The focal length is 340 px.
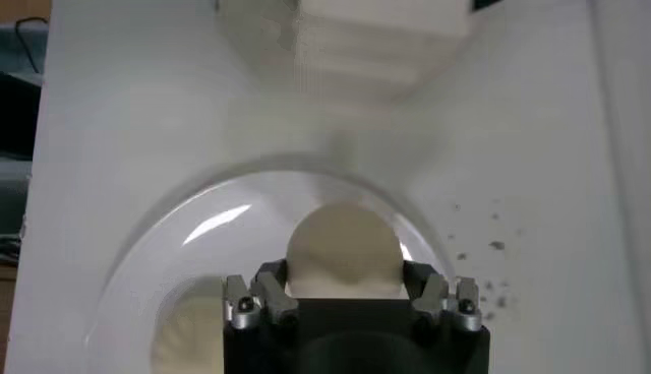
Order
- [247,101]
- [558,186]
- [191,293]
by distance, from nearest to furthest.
[191,293], [247,101], [558,186]

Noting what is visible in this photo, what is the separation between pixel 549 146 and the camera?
375 mm

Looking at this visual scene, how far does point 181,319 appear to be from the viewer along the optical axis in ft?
0.89

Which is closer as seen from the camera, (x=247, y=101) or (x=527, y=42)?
(x=247, y=101)

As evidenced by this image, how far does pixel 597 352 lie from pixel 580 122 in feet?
0.82

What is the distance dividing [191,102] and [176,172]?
2.80 inches

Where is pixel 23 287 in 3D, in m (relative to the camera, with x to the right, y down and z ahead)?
(-0.262, 0.083, 0.288)

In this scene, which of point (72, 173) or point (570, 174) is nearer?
point (72, 173)

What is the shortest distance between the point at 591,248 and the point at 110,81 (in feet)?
1.73

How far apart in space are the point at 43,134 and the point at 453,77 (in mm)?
413

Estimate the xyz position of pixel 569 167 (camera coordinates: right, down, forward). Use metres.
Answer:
(0.268, -0.027, 0.374)

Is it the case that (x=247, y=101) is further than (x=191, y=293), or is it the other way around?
(x=247, y=101)

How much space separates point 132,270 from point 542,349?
397mm

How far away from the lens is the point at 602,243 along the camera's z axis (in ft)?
1.20

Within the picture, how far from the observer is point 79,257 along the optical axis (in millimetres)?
296

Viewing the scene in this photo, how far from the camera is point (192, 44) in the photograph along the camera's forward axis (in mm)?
339

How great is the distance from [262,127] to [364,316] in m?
0.23

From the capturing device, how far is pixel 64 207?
0.988 feet

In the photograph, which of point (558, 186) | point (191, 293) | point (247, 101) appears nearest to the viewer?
point (191, 293)

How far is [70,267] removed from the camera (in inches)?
11.58

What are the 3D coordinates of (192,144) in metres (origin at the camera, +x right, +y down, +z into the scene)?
(-0.131, -0.044, 0.324)

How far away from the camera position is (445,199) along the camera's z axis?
1.146 feet

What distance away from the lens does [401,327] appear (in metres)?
0.15
